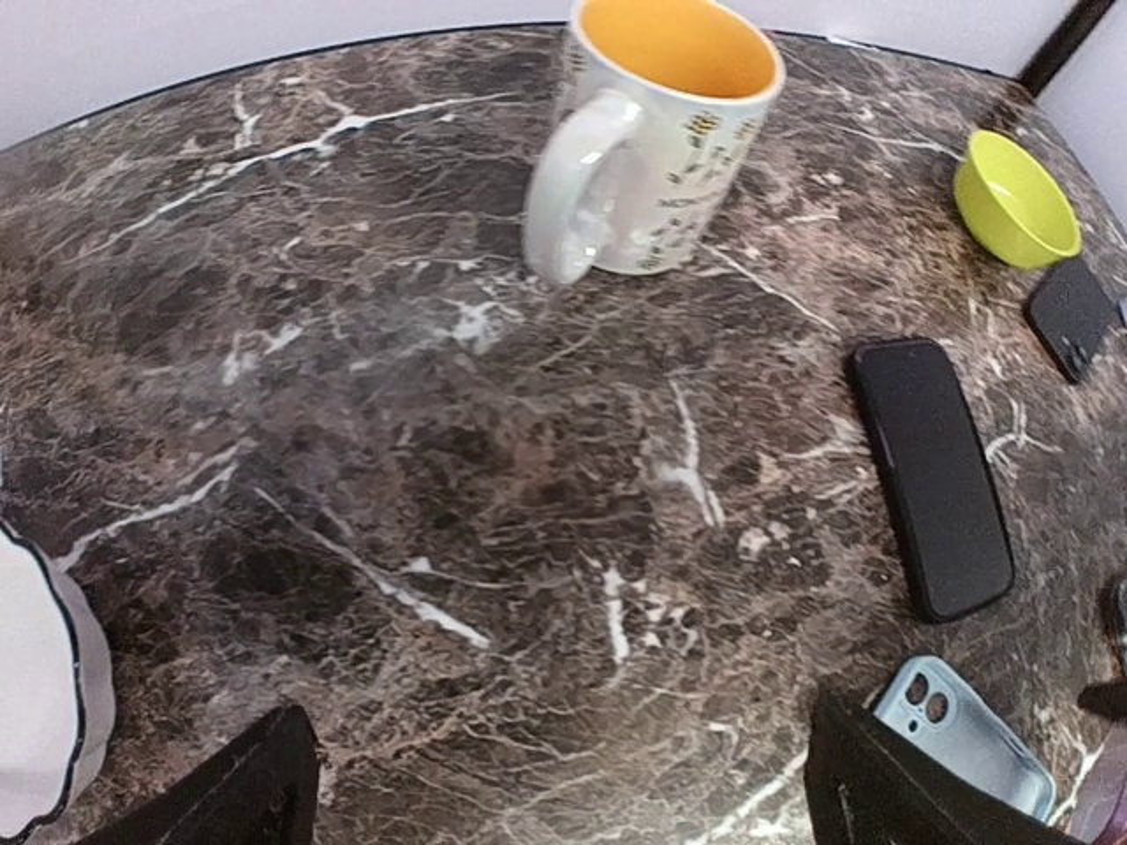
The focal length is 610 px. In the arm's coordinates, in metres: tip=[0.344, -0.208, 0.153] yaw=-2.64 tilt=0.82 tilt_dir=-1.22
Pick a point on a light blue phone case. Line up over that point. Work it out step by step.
Light blue phone case: at (969, 740)
Going straight down, the gripper lands at: (506, 696)
Offset right in the image ≈ 0.233 m
Offset up in the image ≈ -0.050 m
Image right, in the arm's axes = (cos(yaw), sin(yaw)) = (cos(-2.64), sin(-2.64)) = (-0.877, -0.481)
Image up, in the arm's axes = (-sin(yaw), cos(yaw)) = (0.481, -0.877)
Move = offset right * image right + offset up * image up = 0.233 * (-0.877, -0.481) + (-0.050) * (0.481, -0.877) = (-0.228, -0.068) m
Target = tip + move = (0.344, -0.208) + (-0.228, -0.068) = (0.116, -0.276) m
Distance to move = sqrt((-0.228)^2 + (-0.068)^2) = 0.238 m
Lined up before the move (within 0.02 m)? 0.238 >= 0.02, so no
